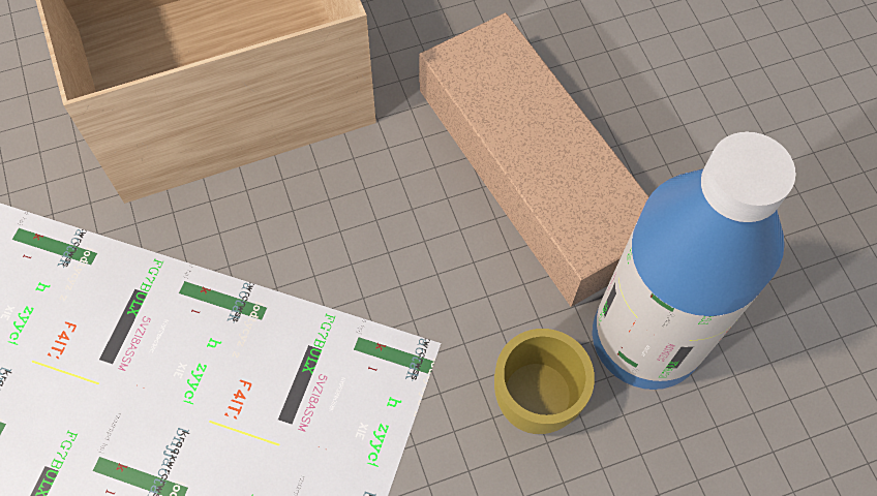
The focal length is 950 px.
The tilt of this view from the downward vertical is 25°.
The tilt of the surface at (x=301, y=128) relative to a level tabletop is 90°.
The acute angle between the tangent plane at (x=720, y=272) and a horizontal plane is 65°.
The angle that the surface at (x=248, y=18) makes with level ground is 0°.
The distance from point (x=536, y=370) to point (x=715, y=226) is 16cm.
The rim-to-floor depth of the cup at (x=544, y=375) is 3cm.
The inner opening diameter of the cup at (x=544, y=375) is 4cm.
